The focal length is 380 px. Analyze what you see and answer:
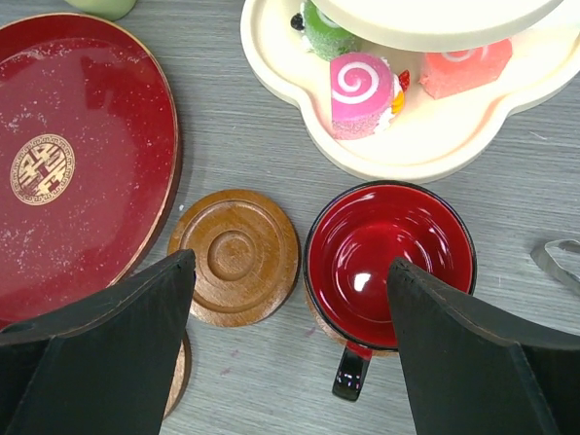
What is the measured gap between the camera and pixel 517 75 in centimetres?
28.6

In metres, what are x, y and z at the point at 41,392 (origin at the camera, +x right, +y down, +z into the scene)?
(-0.041, 0.029, 0.062)

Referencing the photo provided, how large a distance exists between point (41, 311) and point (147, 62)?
0.795 feet

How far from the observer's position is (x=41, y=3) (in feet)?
1.348

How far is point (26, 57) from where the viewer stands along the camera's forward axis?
394mm

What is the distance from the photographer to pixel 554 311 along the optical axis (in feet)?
0.850

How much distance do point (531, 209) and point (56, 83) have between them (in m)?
0.442

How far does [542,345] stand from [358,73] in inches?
10.11

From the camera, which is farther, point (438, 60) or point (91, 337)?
point (438, 60)

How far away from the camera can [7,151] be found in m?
0.374

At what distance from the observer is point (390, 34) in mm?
166

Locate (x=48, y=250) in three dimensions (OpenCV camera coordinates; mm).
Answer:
(-218, 30, 343)

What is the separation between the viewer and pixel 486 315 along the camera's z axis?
86 mm

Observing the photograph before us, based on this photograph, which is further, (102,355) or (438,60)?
(438,60)

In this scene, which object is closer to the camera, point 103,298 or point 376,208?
point 103,298

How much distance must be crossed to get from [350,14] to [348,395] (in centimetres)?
18.6

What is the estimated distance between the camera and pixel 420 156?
290mm

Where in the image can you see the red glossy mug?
(389, 262)

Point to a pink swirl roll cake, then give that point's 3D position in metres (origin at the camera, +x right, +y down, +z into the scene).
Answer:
[357,91], at (0.050, -0.092, 0.279)
